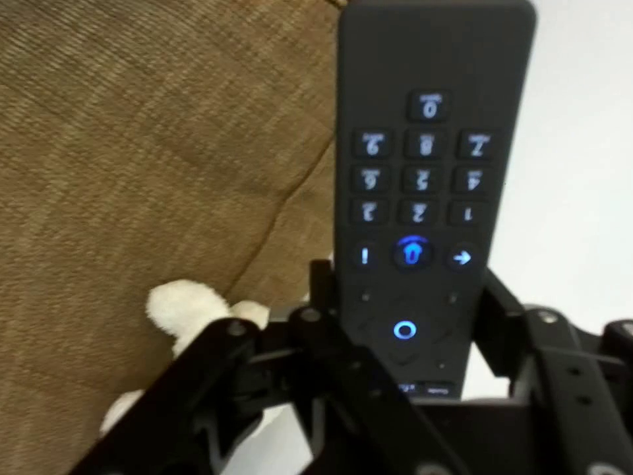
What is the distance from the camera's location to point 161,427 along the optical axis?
8.5 centimetres

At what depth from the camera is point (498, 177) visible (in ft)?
0.429

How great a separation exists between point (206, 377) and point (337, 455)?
3.2cm

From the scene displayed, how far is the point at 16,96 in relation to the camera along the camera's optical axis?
0.306m

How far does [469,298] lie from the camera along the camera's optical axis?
0.485ft

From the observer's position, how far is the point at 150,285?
0.337m

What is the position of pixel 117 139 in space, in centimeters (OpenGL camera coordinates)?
(-13.1, 6.4, -31.6)

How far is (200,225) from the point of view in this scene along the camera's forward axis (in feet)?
1.126

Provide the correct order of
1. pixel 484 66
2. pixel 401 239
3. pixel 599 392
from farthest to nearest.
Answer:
pixel 401 239, pixel 484 66, pixel 599 392

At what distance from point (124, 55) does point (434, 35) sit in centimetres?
25.8

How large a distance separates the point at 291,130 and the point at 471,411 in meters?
0.283

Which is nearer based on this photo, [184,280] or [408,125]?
[408,125]

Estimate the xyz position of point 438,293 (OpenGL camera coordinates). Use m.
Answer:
(0.037, -0.017, -0.147)

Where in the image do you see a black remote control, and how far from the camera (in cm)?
[435,59], 11.7 cm

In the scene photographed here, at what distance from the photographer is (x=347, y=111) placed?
124 mm

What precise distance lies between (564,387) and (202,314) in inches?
10.40

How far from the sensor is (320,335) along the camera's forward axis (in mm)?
114

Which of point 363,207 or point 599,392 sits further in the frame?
point 363,207
